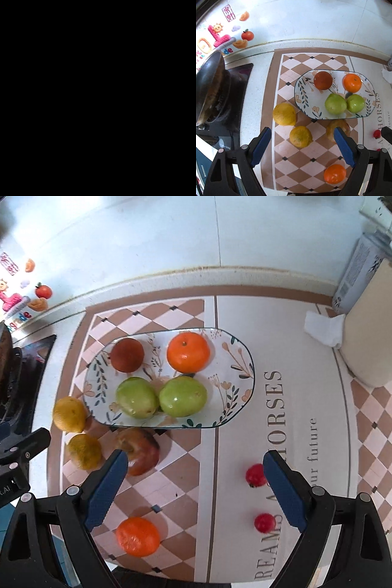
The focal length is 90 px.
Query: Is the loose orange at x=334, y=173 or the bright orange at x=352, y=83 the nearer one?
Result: loose orange
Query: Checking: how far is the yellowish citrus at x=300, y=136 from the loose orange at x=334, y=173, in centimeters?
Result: 14.3
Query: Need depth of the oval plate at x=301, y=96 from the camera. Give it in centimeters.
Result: 27.5
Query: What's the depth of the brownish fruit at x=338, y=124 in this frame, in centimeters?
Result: 19.8
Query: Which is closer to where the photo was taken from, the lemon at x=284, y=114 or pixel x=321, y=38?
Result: lemon at x=284, y=114
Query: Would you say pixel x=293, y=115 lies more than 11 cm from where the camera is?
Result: Yes.
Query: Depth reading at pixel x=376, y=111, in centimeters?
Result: 23.6
